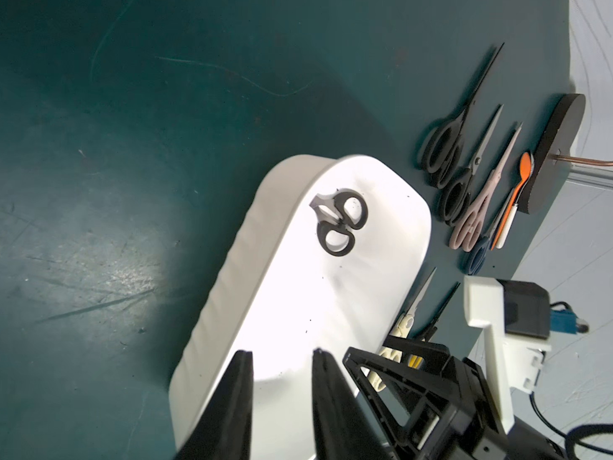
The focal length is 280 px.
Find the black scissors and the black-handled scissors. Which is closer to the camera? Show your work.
Black scissors: at (437, 157), depth ≈ 32.0 cm
Black-handled scissors: at (343, 212), depth ≈ 23.6 cm
Depths: 23.6 < 32.0
Closer to the camera: black-handled scissors
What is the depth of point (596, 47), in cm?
45.7
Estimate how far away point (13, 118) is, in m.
0.126
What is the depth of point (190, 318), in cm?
21.0
